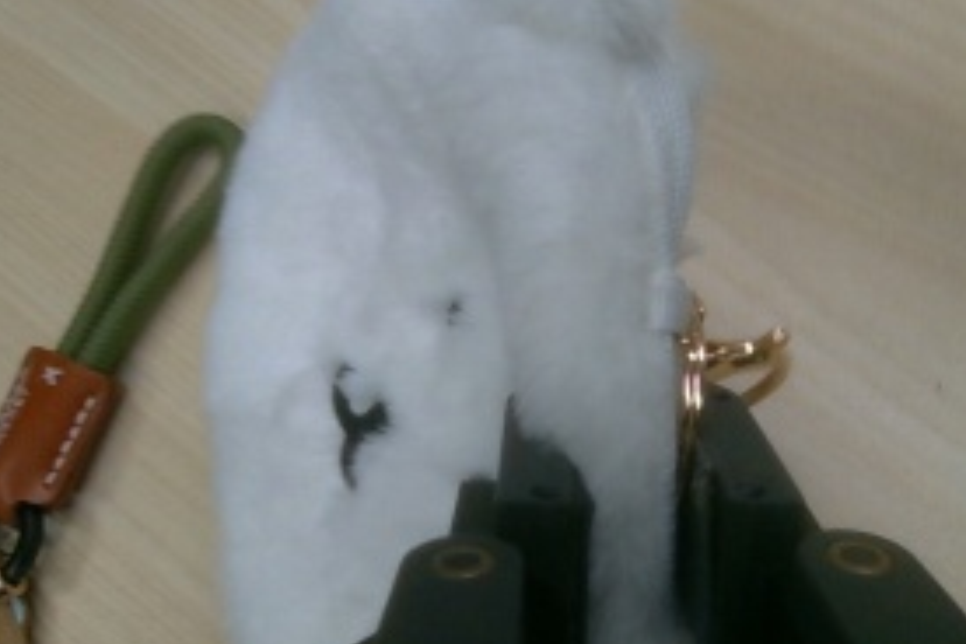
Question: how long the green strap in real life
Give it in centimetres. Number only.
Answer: 6.6

